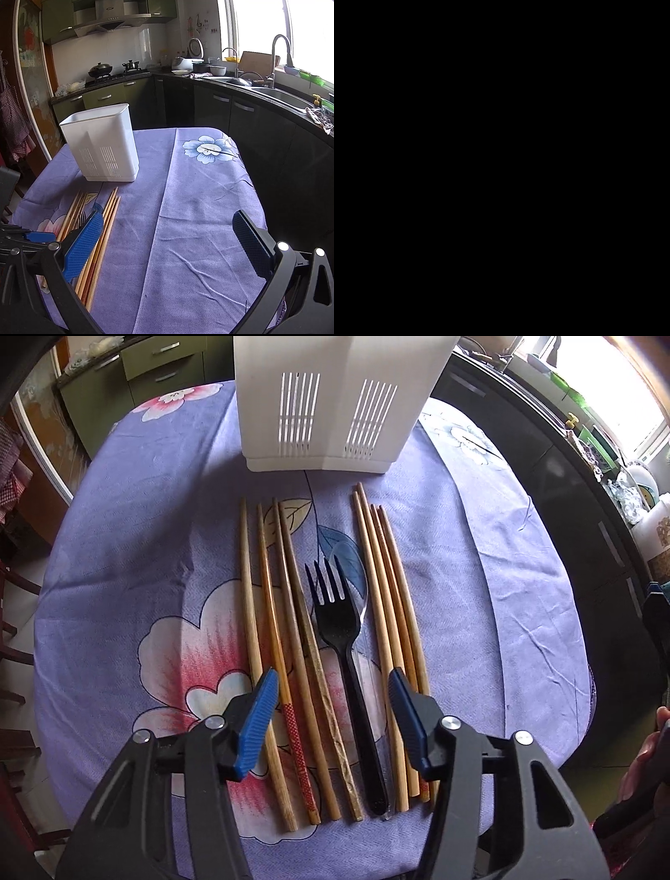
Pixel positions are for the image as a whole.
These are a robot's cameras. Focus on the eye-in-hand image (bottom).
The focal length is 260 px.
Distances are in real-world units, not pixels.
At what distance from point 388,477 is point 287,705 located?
8.21 inches

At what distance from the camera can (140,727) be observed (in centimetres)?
11.8

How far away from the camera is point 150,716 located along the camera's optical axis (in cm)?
12.1

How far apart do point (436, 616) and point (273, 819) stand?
17.7cm

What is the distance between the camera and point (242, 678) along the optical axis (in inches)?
5.60

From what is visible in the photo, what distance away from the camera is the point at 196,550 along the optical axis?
16.0 centimetres

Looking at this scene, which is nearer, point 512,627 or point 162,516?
point 162,516

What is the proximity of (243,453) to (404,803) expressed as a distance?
0.278m

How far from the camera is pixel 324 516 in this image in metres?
0.186

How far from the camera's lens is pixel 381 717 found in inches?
5.79

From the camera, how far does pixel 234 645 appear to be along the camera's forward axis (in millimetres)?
147

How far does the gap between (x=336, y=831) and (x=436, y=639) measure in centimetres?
14.9

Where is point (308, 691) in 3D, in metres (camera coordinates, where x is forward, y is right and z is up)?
(0.143, -0.014, -0.046)

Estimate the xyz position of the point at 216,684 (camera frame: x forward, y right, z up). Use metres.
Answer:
(0.138, -0.069, -0.044)

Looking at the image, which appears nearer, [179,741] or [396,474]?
[179,741]

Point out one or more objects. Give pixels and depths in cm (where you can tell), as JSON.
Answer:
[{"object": "clear plastic spoon", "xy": [357, 583]}, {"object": "purple floral tablecloth", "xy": [125, 569], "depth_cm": 14.6}, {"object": "white utensil holder", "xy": [330, 407], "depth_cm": 13.7}, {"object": "red-patterned chopstick", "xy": [292, 730], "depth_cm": 13.3}, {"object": "black plastic fork", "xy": [347, 666], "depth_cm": 14.8}]

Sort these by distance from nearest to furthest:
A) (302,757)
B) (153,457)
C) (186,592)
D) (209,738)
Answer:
(209,738), (302,757), (186,592), (153,457)

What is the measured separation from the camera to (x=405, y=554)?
0.620 feet
